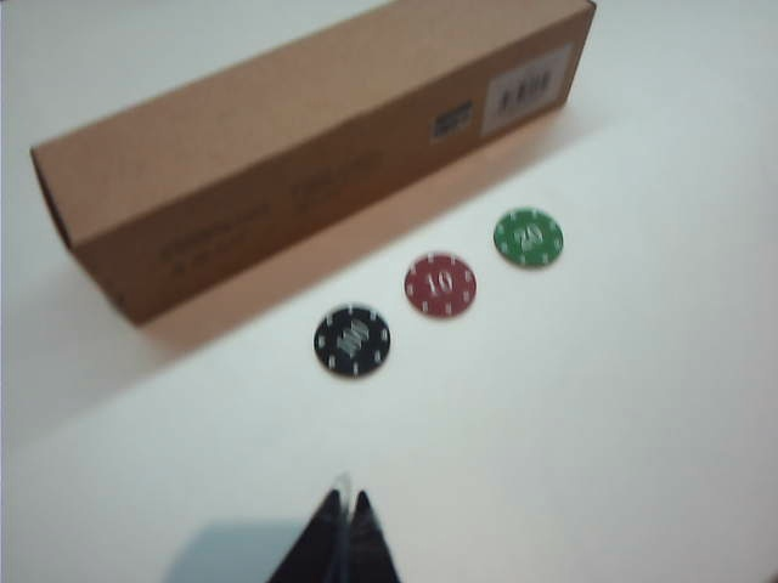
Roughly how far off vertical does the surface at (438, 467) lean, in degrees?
Approx. 90 degrees
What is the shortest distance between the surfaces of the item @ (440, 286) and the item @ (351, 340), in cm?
Approx. 1.9 cm
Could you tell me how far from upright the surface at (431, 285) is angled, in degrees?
Approx. 90 degrees
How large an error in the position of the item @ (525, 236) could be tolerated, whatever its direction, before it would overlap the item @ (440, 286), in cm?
Approx. 2.1 cm
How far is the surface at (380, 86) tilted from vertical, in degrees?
Approx. 90 degrees
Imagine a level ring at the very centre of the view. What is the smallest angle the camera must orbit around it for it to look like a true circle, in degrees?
Approx. 29 degrees
